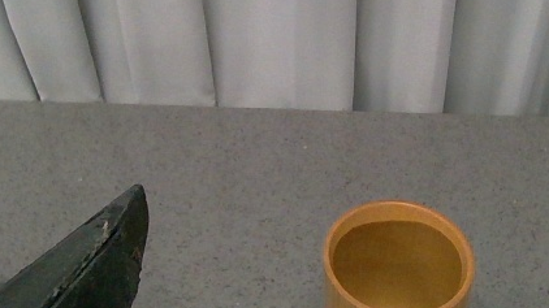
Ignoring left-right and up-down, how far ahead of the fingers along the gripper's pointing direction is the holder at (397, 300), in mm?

That'd be 148 millimetres.

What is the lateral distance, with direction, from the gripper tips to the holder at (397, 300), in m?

0.051 metres right, approximately.

